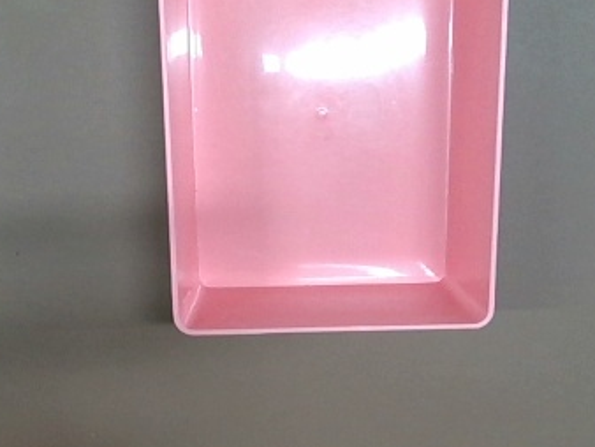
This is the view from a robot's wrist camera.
From the camera, how far is the surface at column 235, row 322? Answer in a sentence. -> I'd estimate 0.519 meters.
From where the camera is, is the surface at column 176, row 53 the more distant one compared to the surface at column 317, row 168? -> no
Tell me how far into the scene the surface at column 162, row 365 sits, measured from the camera. Tell me briefly. -> Looks like 0.611 meters.
distance the surface at column 324, row 421 and the surface at column 30, row 375
Tell me briefly. -> approx 0.274 meters
Estimate the distance that separates the surface at column 162, row 365 and the surface at column 235, row 322. Tell me briefly. -> Somewhere around 0.130 meters.
